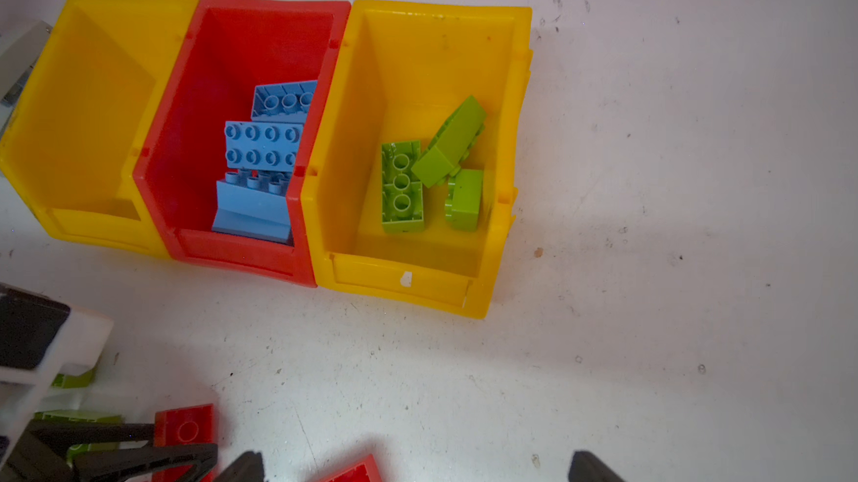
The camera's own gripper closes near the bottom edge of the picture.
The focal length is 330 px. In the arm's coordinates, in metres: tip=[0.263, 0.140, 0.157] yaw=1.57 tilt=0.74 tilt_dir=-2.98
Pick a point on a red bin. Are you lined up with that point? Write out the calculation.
Red bin: at (245, 40)
Going straight down, the gripper lands at: (440, 413)
Error right in the image: about -0.142 m
Error up in the image: about 0.265 m
Image right, in the arm's axes = (cos(yaw), sin(yaw)) = (cos(1.57), sin(1.57)) = (0.001, 1.000)
Image up, in the arm's axes = (-sin(yaw), cos(yaw)) = (-1.000, 0.001)
Move = error right * image right + error up * image up = -0.142 * (0.001, 1.000) + 0.265 * (-1.000, 0.001) = (-0.265, -0.142) m
New position = tip + move = (0.263, 0.140) + (-0.265, -0.142) = (-0.002, -0.002) m
Length of the move = sqrt((-0.265)^2 + (-0.142)^2) = 0.301 m
Lined up (within 0.02 m)? 0.301 >= 0.02, so no
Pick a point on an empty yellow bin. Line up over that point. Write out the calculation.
Empty yellow bin: at (88, 92)
Going straight down, the gripper lands at: (440, 413)
Error right in the image: about -0.288 m
Error up in the image: about 0.247 m
Image right, in the arm's axes = (cos(yaw), sin(yaw)) = (cos(1.57), sin(1.57)) = (0.001, 1.000)
Image up, in the arm's axes = (-sin(yaw), cos(yaw)) = (-1.000, 0.001)
Move = error right * image right + error up * image up = -0.288 * (0.001, 1.000) + 0.247 * (-1.000, 0.001) = (-0.247, -0.288) m
New position = tip + move = (0.263, 0.140) + (-0.247, -0.288) = (0.016, -0.148) m
Length of the move = sqrt((-0.247)^2 + (-0.288)^2) = 0.379 m
Lined up before the move (within 0.02 m)? 0.379 >= 0.02, so no
